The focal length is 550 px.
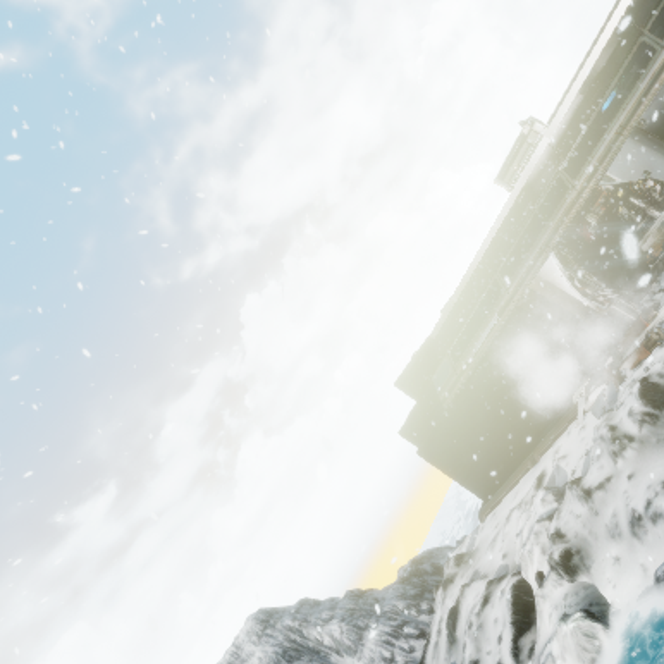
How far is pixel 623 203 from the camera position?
1926 cm

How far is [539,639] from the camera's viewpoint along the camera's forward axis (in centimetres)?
1122

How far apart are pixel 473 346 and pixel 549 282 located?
3930 millimetres

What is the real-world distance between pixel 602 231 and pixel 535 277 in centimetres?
1029

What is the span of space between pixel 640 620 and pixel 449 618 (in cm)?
708

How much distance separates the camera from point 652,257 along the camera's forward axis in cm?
1653

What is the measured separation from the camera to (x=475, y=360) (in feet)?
54.5

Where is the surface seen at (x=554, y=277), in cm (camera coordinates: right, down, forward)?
(560, -139, 1303)

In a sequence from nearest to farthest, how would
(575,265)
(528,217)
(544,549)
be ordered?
(544,549) → (575,265) → (528,217)

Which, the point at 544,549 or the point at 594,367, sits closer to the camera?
the point at 544,549

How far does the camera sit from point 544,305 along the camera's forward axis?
46.9ft

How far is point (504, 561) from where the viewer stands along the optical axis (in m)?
14.3

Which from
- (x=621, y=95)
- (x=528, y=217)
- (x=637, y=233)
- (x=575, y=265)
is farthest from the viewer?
(x=637, y=233)

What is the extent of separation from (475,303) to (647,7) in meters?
9.56

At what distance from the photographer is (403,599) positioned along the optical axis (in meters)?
18.9

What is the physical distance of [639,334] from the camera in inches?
489

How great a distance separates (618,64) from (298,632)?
63.2 feet

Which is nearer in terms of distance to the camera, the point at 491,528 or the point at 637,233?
the point at 491,528

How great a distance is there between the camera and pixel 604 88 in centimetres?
1233

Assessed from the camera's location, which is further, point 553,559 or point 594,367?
point 594,367

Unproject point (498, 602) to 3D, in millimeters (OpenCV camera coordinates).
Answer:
(3844, 5900, 12960)

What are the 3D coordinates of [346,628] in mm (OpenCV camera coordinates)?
(691, 8916, 18632)

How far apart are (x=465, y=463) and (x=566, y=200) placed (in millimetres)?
9616
